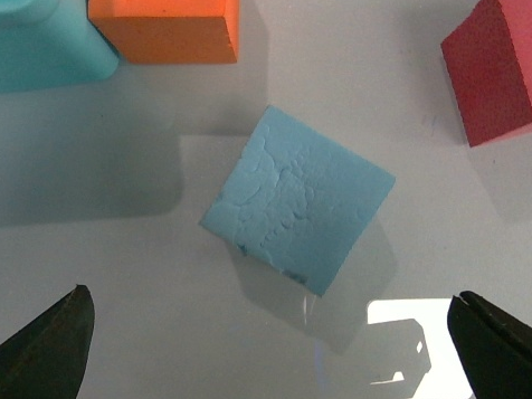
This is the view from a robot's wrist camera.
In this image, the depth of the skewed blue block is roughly 18.3 centimetres.
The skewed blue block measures 5.8 centimetres across.
